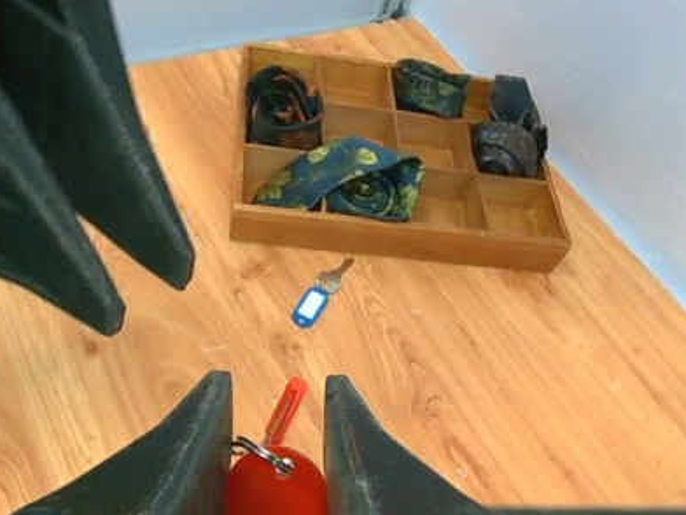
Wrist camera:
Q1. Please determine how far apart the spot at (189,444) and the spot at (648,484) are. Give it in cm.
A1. About 61.7 cm

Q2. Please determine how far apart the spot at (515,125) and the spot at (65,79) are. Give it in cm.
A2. About 63.2 cm

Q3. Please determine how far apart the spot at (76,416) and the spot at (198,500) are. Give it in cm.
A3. About 47.9 cm

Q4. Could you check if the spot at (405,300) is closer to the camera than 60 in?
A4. Yes

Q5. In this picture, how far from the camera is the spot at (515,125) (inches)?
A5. About 29.3 in

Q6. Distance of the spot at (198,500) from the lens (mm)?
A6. About 96 mm

